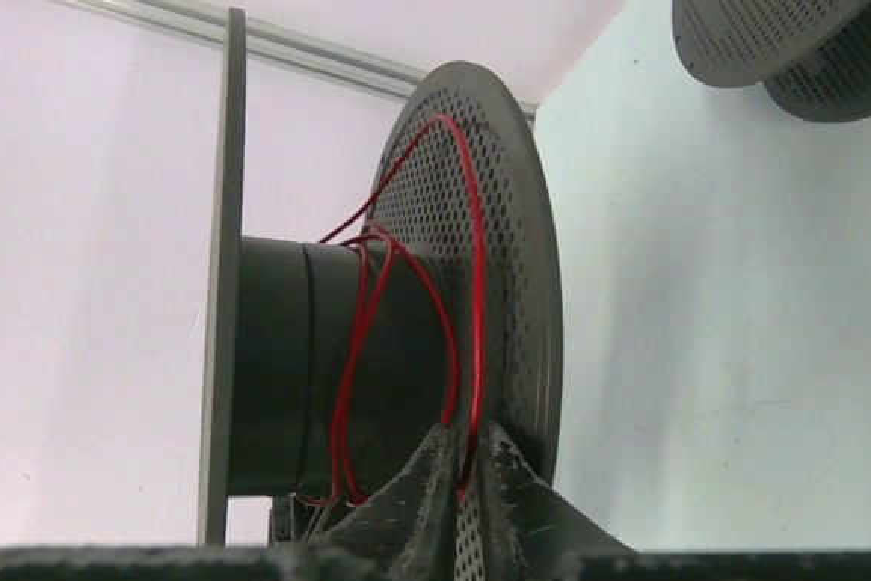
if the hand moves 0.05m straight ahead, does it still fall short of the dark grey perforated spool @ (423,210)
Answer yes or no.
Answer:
Yes.
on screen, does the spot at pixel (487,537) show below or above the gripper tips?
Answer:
Below.
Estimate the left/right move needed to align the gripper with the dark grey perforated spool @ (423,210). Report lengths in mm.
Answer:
Left: 15mm.
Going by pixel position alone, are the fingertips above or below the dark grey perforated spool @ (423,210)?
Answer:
Below.
